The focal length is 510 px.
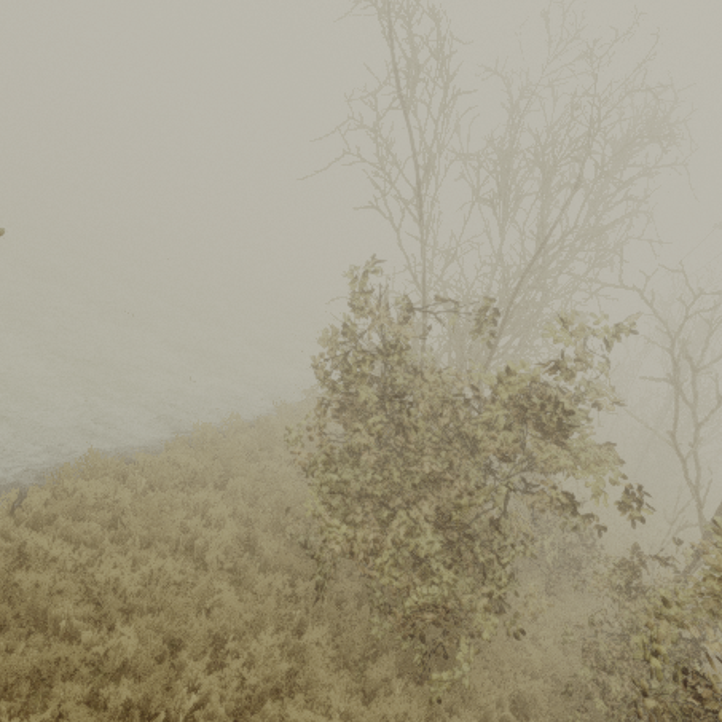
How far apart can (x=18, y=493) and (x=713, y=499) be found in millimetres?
28530

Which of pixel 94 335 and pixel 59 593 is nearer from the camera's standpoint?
pixel 59 593

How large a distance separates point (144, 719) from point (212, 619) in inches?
60.7

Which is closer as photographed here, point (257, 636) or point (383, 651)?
point (257, 636)

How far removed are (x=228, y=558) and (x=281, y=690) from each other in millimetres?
2482

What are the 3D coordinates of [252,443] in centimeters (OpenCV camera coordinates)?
(-281, 211, 1305)

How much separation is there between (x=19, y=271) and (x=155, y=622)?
22.3 metres

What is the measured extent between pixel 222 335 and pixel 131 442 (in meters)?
13.4

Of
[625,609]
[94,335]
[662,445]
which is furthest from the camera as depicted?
[662,445]

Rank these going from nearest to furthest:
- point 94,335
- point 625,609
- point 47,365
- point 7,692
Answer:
1. point 7,692
2. point 625,609
3. point 47,365
4. point 94,335

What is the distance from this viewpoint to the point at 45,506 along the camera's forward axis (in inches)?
336

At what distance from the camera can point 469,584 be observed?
25.3ft

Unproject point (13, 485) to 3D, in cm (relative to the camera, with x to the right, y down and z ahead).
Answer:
(-613, 218, 882)

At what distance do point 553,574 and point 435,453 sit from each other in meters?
5.71

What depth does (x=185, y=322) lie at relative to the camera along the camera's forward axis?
80.6 feet

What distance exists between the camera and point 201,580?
7577mm

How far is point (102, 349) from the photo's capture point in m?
17.5

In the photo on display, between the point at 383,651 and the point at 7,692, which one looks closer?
the point at 7,692

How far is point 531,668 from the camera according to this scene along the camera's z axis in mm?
8758
